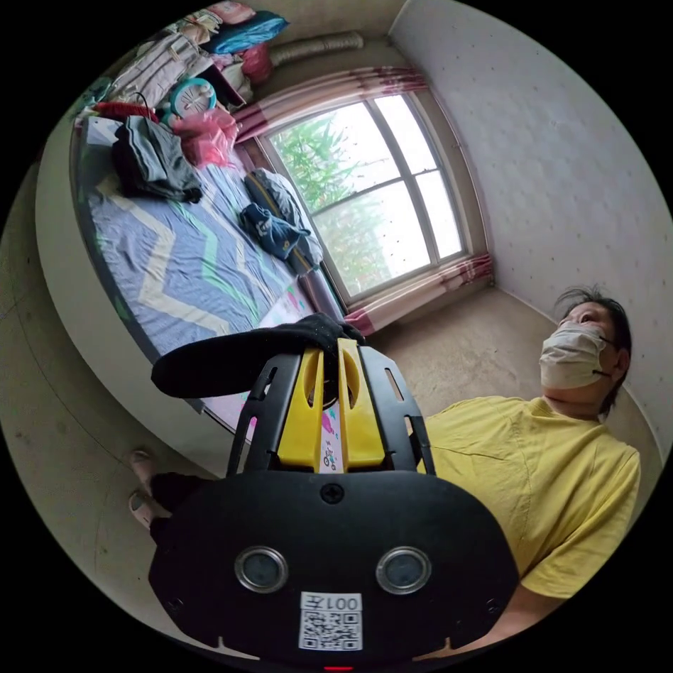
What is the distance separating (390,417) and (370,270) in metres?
3.254

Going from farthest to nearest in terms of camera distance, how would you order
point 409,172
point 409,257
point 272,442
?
point 409,257 → point 409,172 → point 272,442

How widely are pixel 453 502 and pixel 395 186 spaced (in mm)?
3291

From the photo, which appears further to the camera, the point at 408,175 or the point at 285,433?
the point at 408,175

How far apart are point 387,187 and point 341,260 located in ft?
4.278

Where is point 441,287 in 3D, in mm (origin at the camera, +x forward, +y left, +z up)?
(2720, -1587, 744)

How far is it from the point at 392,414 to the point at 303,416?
36 millimetres

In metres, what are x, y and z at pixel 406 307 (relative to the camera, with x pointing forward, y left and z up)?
(2.820, -1.030, 0.429)

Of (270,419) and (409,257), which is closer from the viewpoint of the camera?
(270,419)

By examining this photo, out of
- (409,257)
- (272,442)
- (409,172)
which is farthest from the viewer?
(409,257)

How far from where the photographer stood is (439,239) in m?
2.723

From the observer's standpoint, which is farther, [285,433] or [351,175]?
[351,175]

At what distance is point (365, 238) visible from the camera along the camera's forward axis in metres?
2.816

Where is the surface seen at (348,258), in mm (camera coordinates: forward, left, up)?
(2981, -180, 1213)

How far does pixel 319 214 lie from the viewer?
101.71 inches

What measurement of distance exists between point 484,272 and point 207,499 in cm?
376.6

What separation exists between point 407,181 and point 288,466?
3305 millimetres

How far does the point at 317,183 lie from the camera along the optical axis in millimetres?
2326

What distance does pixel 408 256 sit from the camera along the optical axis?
2962 millimetres

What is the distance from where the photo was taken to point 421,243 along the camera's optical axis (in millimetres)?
2816

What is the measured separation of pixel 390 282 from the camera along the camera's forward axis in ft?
10.343

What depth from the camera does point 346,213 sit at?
2.596 metres

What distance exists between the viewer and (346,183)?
234.4 centimetres
